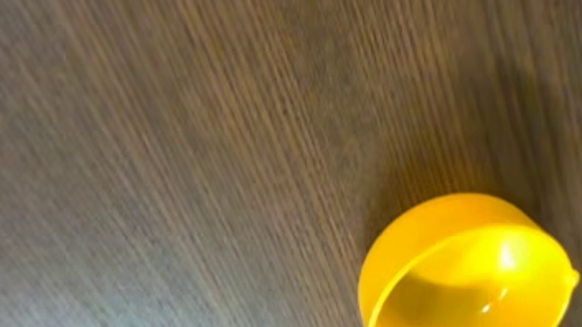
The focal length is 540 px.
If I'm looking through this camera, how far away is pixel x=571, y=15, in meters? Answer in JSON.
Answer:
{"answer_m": 0.158}
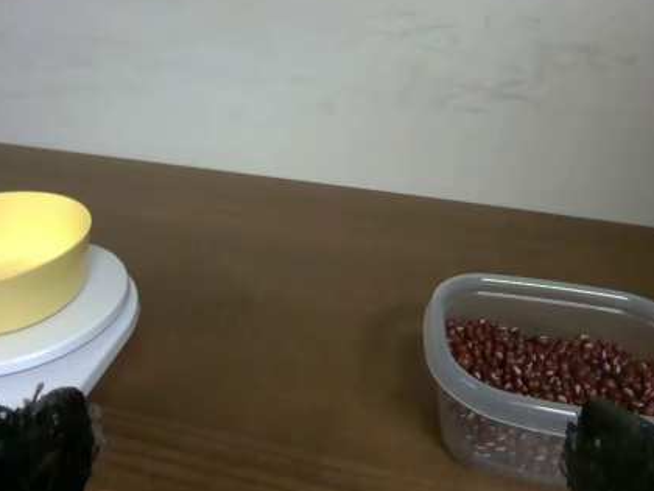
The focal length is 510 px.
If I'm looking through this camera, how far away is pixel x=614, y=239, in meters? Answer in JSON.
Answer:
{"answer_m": 0.563}
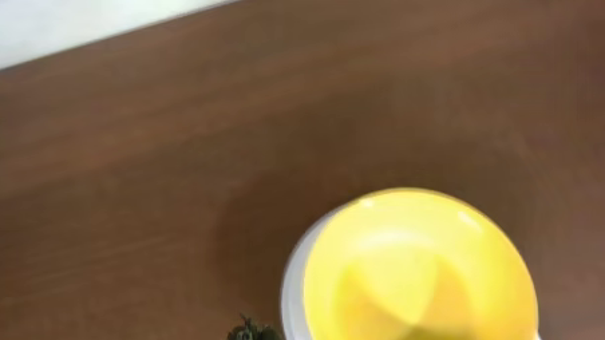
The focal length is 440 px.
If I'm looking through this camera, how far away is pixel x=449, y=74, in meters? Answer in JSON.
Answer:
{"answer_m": 0.406}
